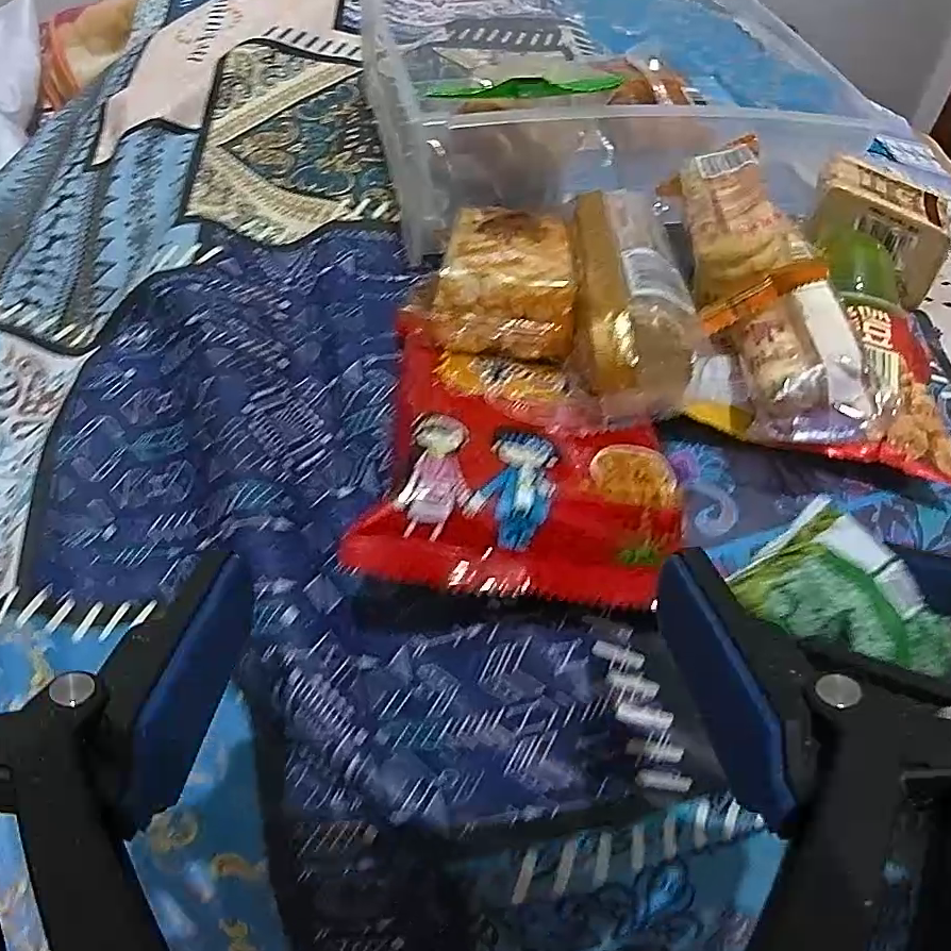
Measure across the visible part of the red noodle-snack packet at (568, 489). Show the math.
Physical span ≈ 8.0 cm
Edges: (394, 443), (681, 520)
Span in pixels = sqrt((681 - 394)^2 + (520 - 443)^2) = 297 px
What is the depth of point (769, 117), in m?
0.254
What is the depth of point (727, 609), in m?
0.091
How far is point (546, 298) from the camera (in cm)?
20.5
